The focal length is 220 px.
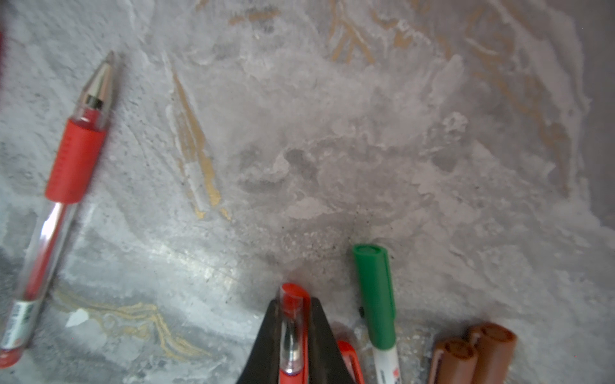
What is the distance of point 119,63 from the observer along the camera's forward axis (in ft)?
0.257

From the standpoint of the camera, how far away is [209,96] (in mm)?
80

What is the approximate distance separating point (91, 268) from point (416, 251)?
14.2 cm

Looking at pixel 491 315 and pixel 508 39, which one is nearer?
pixel 508 39

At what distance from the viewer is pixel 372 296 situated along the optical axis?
0.084 m

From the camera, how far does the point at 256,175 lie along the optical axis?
0.086 m

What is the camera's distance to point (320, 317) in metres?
0.079

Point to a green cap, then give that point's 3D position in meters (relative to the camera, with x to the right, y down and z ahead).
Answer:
(374, 296), at (0.032, 0.040, 0.084)

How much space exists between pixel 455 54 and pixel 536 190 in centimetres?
6.1

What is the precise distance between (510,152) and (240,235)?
4.39 inches

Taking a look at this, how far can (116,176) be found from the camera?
8.6 cm

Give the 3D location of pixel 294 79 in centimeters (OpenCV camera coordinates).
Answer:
(0.1, -3.8, 7.9)

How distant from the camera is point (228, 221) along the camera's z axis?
90 mm

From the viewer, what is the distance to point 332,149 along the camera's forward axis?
0.274 ft

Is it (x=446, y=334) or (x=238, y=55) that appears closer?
(x=238, y=55)

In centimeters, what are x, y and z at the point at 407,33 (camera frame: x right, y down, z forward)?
(4.1, -5.2, 7.6)

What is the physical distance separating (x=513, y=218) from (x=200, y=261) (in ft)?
0.436
